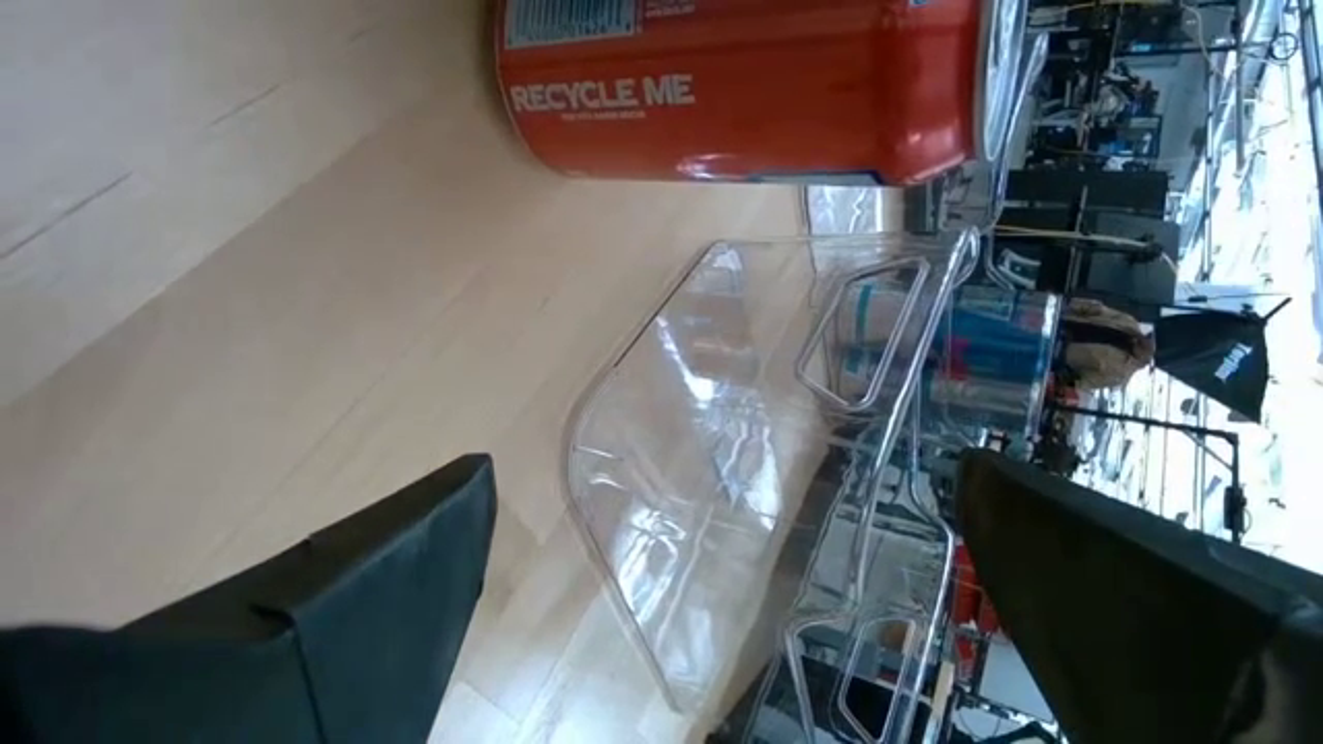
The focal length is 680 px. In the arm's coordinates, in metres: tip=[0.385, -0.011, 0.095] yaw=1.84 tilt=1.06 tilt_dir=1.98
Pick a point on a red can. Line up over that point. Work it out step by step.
Red can: pixel (747, 83)
Going straight down, the gripper lands at: (310, 399)
Error right in the picture ≈ 0.061 m
Error up in the picture ≈ 0.072 m
Picture right, in the arm's axes = (cos(yaw), sin(yaw)) = (cos(1.84), sin(1.84)) = (-0.266, 0.964)
Picture up, in the arm's axes = (-sin(yaw), cos(yaw)) = (-0.964, -0.266)
Move = error right · picture right + error up · picture up = 0.061 · (-0.266, 0.964) + 0.072 · (-0.964, -0.266) = (-0.086, 0.040) m
New position = tip + move = (0.385, -0.011) + (-0.086, 0.040) = (0.299, 0.029) m
Distance to move = √((-0.086)² + 0.040²) = 0.095 m
Already lined up (within 0.02 m)? 0.095 ≥ 0.02, so no
